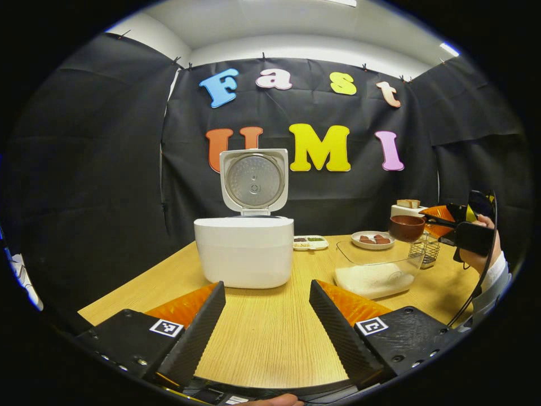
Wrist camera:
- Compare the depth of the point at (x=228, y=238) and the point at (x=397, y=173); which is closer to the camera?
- the point at (x=228, y=238)
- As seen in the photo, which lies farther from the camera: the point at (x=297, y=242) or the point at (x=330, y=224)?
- That would be the point at (x=330, y=224).
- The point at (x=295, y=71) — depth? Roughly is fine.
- It's about 0.81 meters away.
